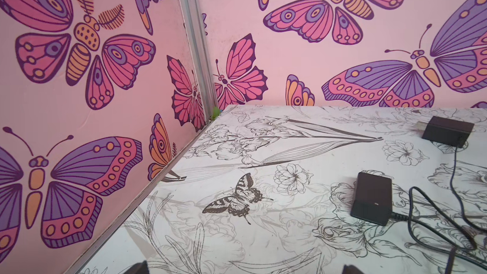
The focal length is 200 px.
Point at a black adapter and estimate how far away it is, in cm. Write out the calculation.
Pixel: (372, 206)
Opposite edges: (369, 221), (378, 175)
Size in the image = √((378 − 369)² + (221 − 175)²) = 47 px
Physical size ≈ 5.3 cm
Distance from the camera = focal length × physical size ÷ size in the image = 200 × 5.3 ÷ 47 = 22.6 cm
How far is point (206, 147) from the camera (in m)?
0.380
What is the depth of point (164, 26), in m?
0.403
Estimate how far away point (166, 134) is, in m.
0.435
